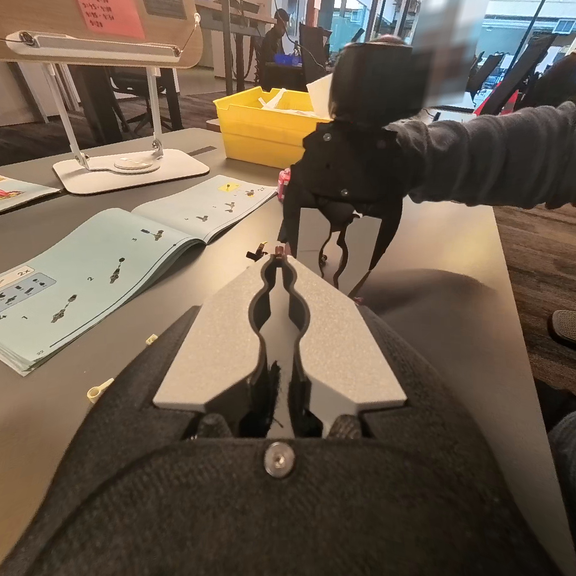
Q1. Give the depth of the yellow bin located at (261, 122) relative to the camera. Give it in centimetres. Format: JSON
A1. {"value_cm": 47.0}

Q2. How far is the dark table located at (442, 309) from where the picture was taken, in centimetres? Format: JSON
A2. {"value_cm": 26.3}

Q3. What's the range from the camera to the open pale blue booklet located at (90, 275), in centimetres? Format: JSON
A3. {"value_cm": 24.5}

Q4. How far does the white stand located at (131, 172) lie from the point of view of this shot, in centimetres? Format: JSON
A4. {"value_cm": 42.6}

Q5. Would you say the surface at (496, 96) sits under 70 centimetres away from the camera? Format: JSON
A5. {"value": false}

